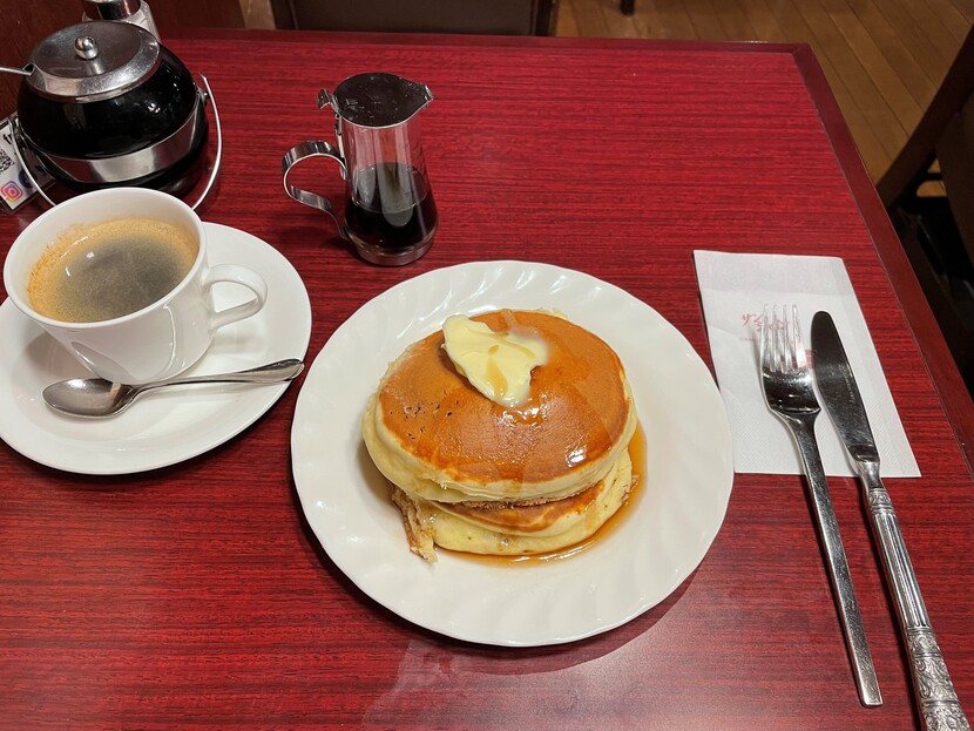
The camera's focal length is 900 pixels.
Q: Real size comparison: the top pancake near (x=494, y=434) versus the paper napkin. Which is bigger? Return JSON.
A: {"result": "paper napkin"}
Q: What would a ruler say the silver fork is, lengthwise? (in centimetres) Return JSON.
A: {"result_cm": 20.0}
Q: Would a ruler show the paper napkin as wider than 5cm? Return JSON.
A: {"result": true}
Q: So how long's the stainless steel spoon? (in centimetres) Return JSON.
A: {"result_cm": 12.1}
Q: Determine the physical width of the white ceramic plate near (x=527, y=586). (in centimetres) Return JSON.
A: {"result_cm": 19.5}
Q: What's the depth to the paper napkin? (in centimetres) Return JSON.
A: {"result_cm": 46.7}
Q: distance the stainless steel spoon near (x=123, y=393) and the top pancake near (x=494, y=434)
(in centimetres) Return JSON.
A: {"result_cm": 18.4}
Q: how far between the bottom pancake near (x=514, y=520) and the silver fork near (x=799, y=422)
(in centimetres) Return JSON.
A: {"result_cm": 15.6}
